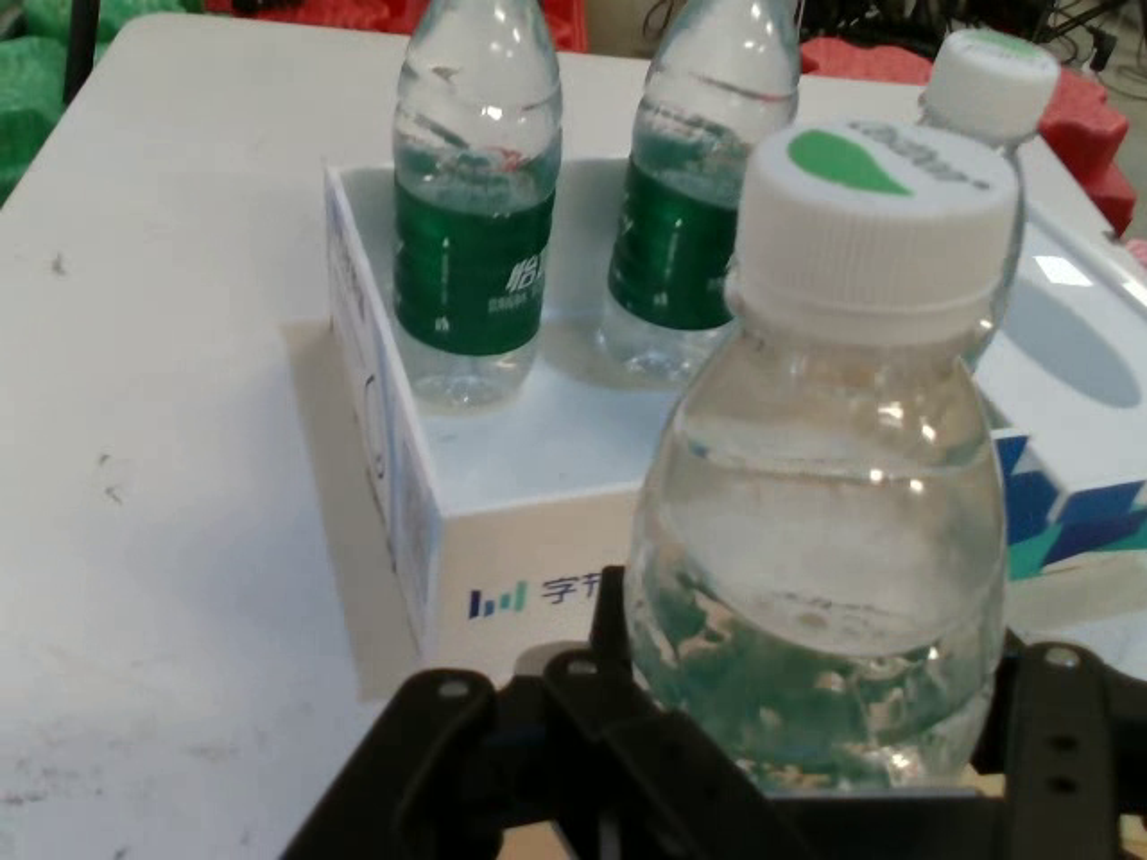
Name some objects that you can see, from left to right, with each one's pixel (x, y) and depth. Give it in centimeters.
1. green plastic object: [31, 68], 74.5 cm
2. white cardboard box: [502, 522], 30.1 cm
3. red plastic object: [1085, 131], 86.6 cm

